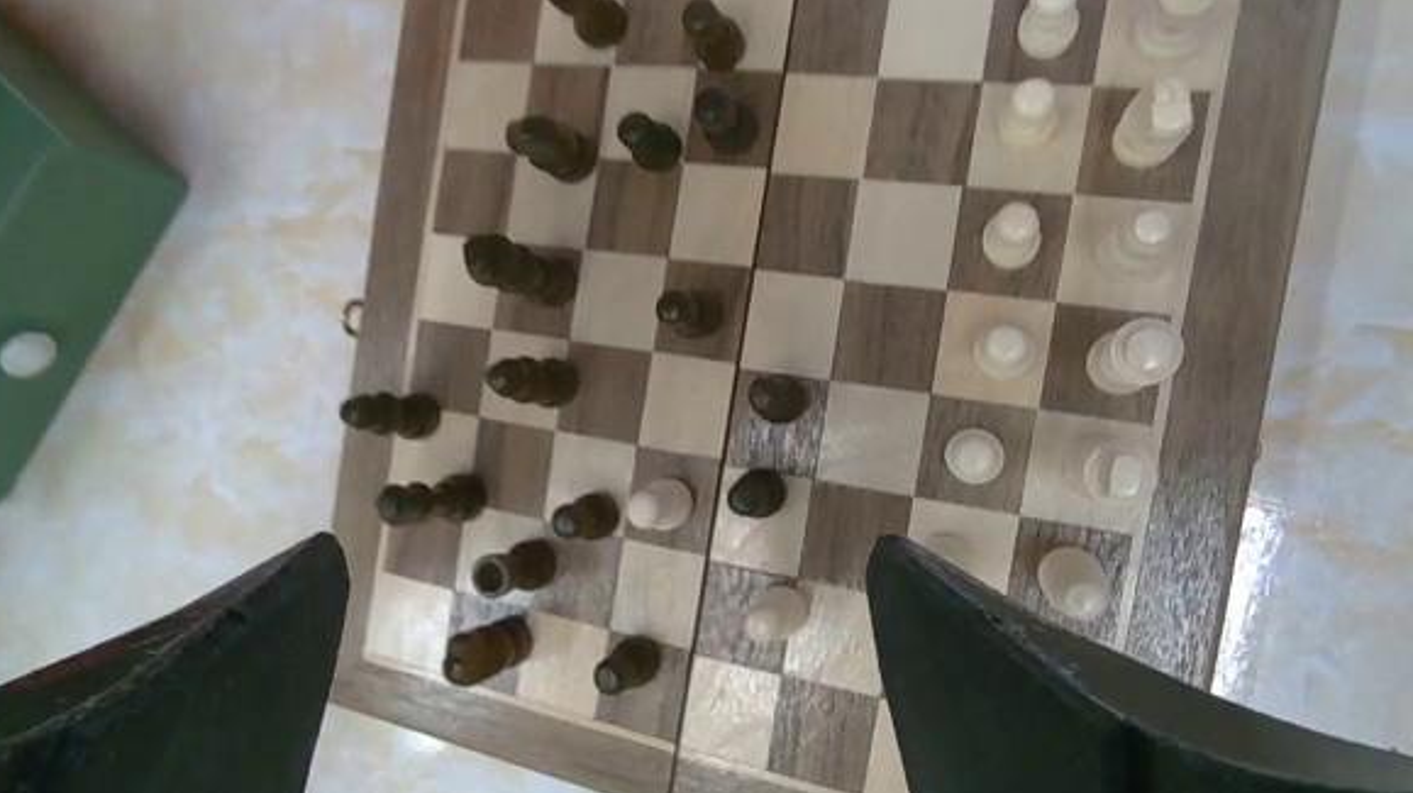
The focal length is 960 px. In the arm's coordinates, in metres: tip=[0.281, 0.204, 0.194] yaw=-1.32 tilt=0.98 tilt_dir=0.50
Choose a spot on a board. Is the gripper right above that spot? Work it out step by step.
Board: pixel (835, 242)
Where the gripper would land: (792, 523)
Gap right in the image: about 0.015 m
Gap up in the image: about 0.085 m
Image right, in the arm's axes = (cos(yaw), sin(yaw)) = (cos(-1.32), sin(-1.32)) = (0.248, -0.969)
Image up, in the arm's axes = (-sin(yaw), cos(yaw)) = (0.969, 0.248)
Move = gap right * image right + gap up * image up = 0.015 * (0.248, -0.969) + 0.085 * (0.969, 0.248) = (0.086, 0.007) m
Goal = tip + move = (0.281, 0.204) + (0.086, 0.007) = (0.367, 0.211) m
Distance to move = sqrt(0.086^2 + 0.007^2) = 0.086 m
Lined up (within 0.02 m)? 0.086 >= 0.02, so no
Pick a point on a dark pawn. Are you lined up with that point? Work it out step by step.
Dark pawn: pixel (499, 645)
Where the gripper would land: (792, 523)
Gap right in the image: about -0.092 m
Gap up in the image: about -0.040 m
Image right, in the arm's axes = (cos(yaw), sin(yaw)) = (cos(-1.32), sin(-1.32)) = (0.248, -0.969)
Image up, in the arm's axes = (-sin(yaw), cos(yaw)) = (0.969, 0.248)
Move = gap right * image right + gap up * image up = -0.092 * (0.248, -0.969) + (-0.040) * (0.969, 0.248) = (-0.062, 0.079) m
Goal = tip + move = (0.281, 0.204) + (-0.062, 0.079) = (0.219, 0.283) m
Distance to move = sqrt((-0.062)^2 + 0.079^2) = 0.100 m
Lined up (within 0.02 m)? 0.100 >= 0.02, so no
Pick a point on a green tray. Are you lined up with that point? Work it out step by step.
Green tray: pixel (10, 213)
Where the gripper would land: (792, 523)
Gap right in the image: about -0.280 m
Gap up in the image: about 0.111 m
Image right, in the arm's axes = (cos(yaw), sin(yaw)) = (cos(-1.32), sin(-1.32)) = (0.248, -0.969)
Image up, in the arm's axes = (-sin(yaw), cos(yaw)) = (0.969, 0.248)
Move = gap right * image right + gap up * image up = -0.280 * (0.248, -0.969) + 0.111 * (0.969, 0.248) = (0.038, 0.299) m
Goal = tip + move = (0.281, 0.204) + (0.038, 0.299) = (0.319, 0.503) m
Distance to move = sqrt(0.038^2 + 0.299^2) = 0.301 m
Lined up (within 0.02 m)? 0.301 >= 0.02, so no
